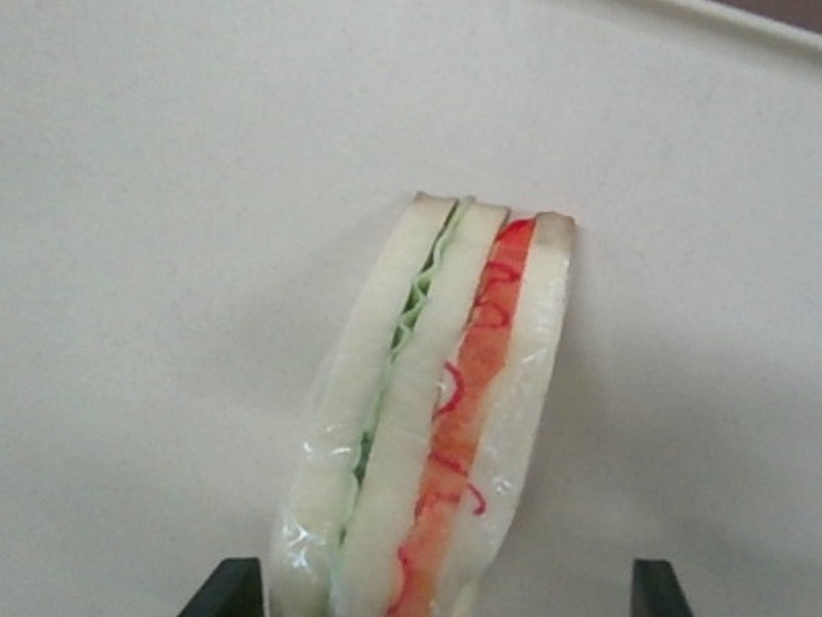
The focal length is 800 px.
Input: From the wrist cam's point of view, where is the sandwich near (430,486) relative to the gripper's aim, horizontally and vertically in cm? Number only. Positive means left and down.
Output: (+0.5, -1.7)
Input: Along the line the hand is pointing, how far ahead of the fingertips does the sandwich near (430,486) lie in cm? Number only.
Output: 1.0
